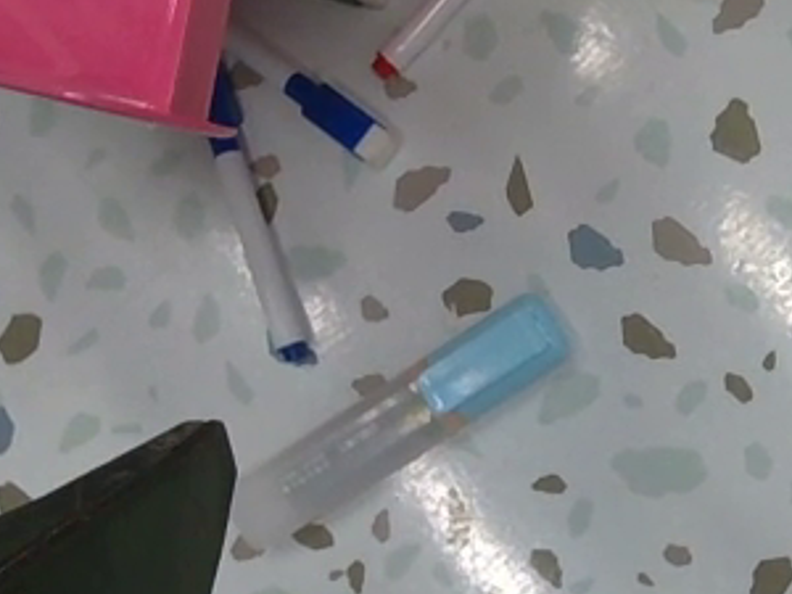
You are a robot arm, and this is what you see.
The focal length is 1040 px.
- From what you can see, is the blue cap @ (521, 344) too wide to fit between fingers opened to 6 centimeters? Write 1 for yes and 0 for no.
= 0
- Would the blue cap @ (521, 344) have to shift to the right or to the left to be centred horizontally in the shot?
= left
